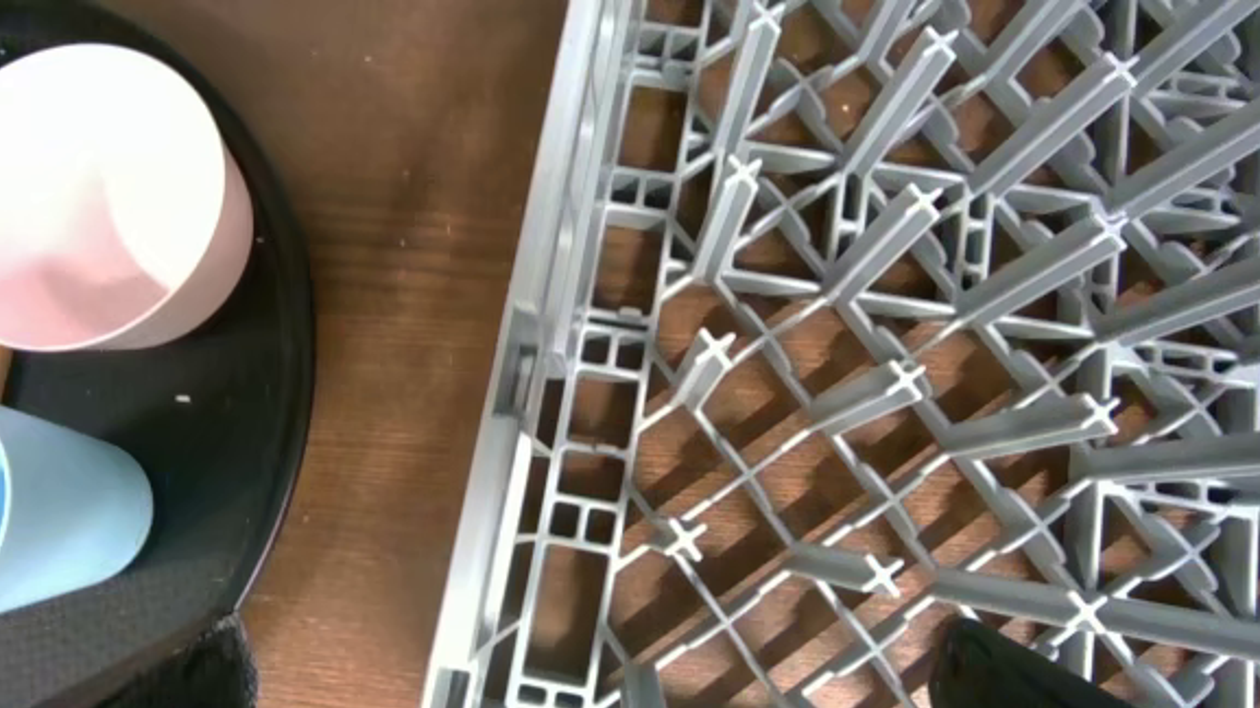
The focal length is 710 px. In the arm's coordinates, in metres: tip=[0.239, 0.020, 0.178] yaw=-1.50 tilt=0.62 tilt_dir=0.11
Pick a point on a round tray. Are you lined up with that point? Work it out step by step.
Round tray: at (199, 403)
Where the gripper would land if it went straight down: (598, 571)
Gap right in the image ~ -0.168 m
Gap up in the image ~ 0.067 m
Image right, in the arm's axes = (cos(yaw), sin(yaw)) = (cos(-1.50), sin(-1.50)) = (0.071, -0.997)
Image up, in the arm's axes = (-sin(yaw), cos(yaw)) = (0.997, 0.071)
Move = gap right * image right + gap up * image up = -0.168 * (0.071, -0.997) + 0.067 * (0.997, 0.071) = (0.055, 0.172) m
New position = tip + move = (0.239, 0.020) + (0.055, 0.172) = (0.294, 0.192) m
Distance to move = sqrt(0.055**2 + 0.172**2) = 0.181 m
Lined up (within 0.02 m)? 0.181 >= 0.02, so no
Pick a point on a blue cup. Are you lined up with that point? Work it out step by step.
Blue cup: at (18, 494)
Where the gripper would land if it went straight down: (598, 571)
Gap right in the image ~ -0.172 m
Gap up in the image ~ 0.025 m
Image right, in the arm's axes = (cos(yaw), sin(yaw)) = (cos(-1.50), sin(-1.50)) = (0.071, -0.997)
Image up, in the arm's axes = (-sin(yaw), cos(yaw)) = (0.997, 0.071)
Move = gap right * image right + gap up * image up = -0.172 * (0.071, -0.997) + 0.025 * (0.997, 0.071) = (0.013, 0.173) m
New position = tip + move = (0.239, 0.020) + (0.013, 0.173) = (0.252, 0.193) m
Distance to move = sqrt(0.013**2 + 0.173**2) = 0.173 m
Lined up (within 0.02 m)? 0.173 >= 0.02, so no
